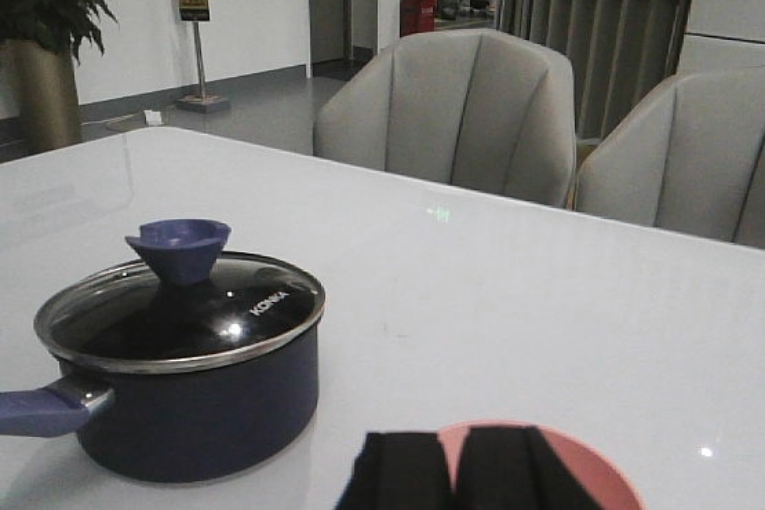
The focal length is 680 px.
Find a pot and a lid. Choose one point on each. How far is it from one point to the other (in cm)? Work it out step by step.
Pot: at (185, 346), depth ≈ 38.1 cm
Lid: at (185, 317), depth ≈ 39.9 cm
Difference across the image ≈ 1.7 cm
Depth difference = 39.9 - 38.1 = 1.8 cm
Total distance = √(difference across the image² + depth difference²) = √(1.7² + 1.8²) = 2.5 cm
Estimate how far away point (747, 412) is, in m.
0.527
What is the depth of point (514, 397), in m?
0.525
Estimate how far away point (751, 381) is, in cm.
56.6
